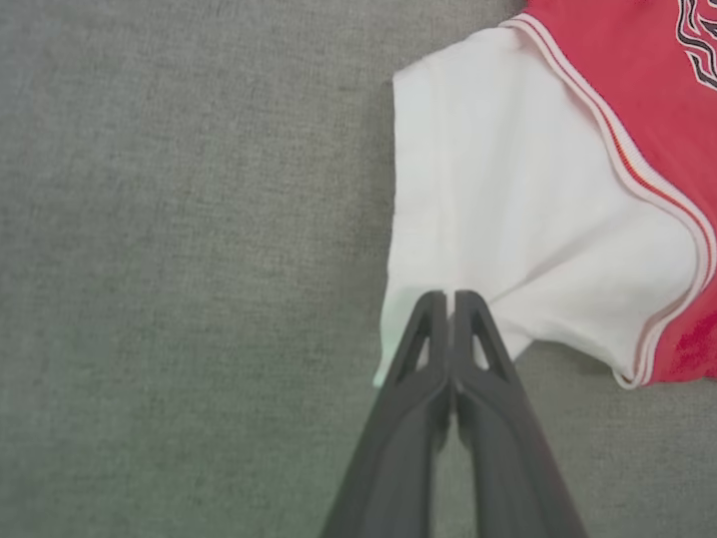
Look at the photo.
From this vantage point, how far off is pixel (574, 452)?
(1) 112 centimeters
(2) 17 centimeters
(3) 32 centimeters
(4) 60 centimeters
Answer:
2
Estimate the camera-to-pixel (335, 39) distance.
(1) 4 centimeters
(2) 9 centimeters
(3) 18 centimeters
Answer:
3
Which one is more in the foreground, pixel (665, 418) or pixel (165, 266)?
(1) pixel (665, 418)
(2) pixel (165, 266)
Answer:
2
